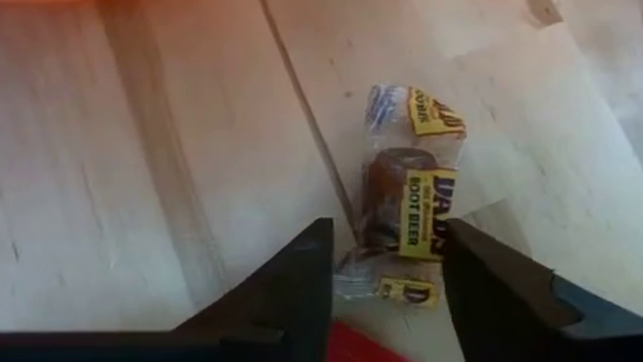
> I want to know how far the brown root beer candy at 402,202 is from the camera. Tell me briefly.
It's about 10.3 centimetres away.
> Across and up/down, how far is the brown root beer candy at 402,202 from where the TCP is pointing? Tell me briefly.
That's 0.0 centimetres to the right and 1.2 centimetres up.
